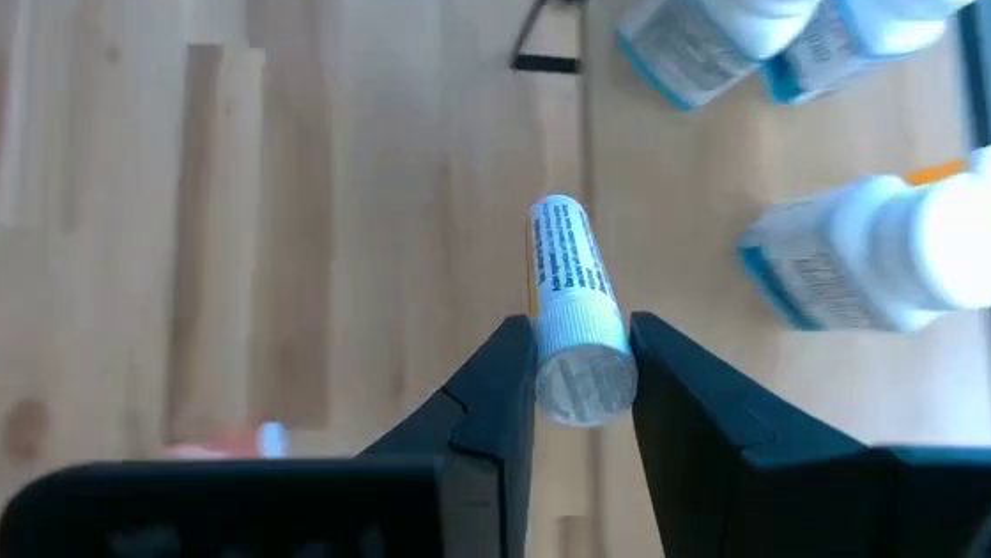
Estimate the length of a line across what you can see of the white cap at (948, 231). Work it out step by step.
Actual size: about 3.9 cm
Edge pixels: (948, 178), (948, 309)
Size in pixels = 309 - 178 = 131 px
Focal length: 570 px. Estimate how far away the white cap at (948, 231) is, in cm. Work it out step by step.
Depth = focal length * actual size / size in pixels = 570 * 3.9 / 131 = 17.0 cm
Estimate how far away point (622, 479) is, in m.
0.22
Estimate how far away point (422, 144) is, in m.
0.37
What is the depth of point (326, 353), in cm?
33.9
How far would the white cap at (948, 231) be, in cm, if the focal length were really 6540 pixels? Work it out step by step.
Depth = focal length * actual size / size in pixels = 6540 * 3.9 / 131 = 194.7 cm
